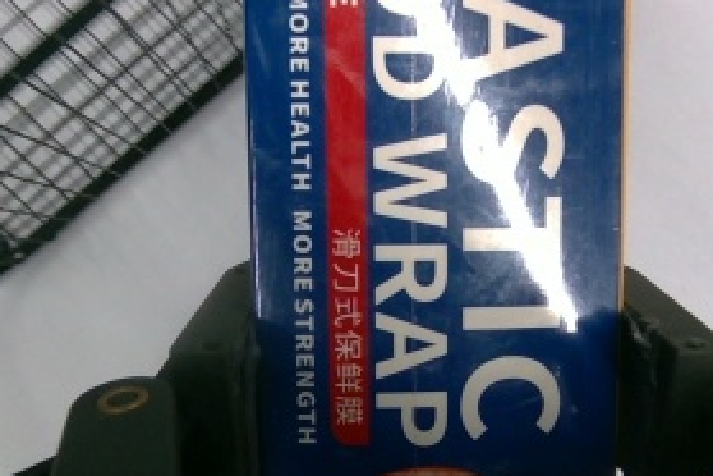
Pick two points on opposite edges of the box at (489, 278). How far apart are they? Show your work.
True span: about 4.4 cm
Endpoints: (256, 278), (617, 278)
Apparent span = 617 - 256 = 361 px
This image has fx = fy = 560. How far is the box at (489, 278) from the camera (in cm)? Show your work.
Depth = focal length * true span / apparent span = 560 * 4.4 / 361 = 6.8 cm
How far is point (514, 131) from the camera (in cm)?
6.6
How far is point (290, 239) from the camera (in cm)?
6.6
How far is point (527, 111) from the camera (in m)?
0.066
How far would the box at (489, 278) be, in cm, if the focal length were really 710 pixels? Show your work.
Depth = focal length * true span / apparent span = 710 * 4.4 / 361 = 8.7 cm
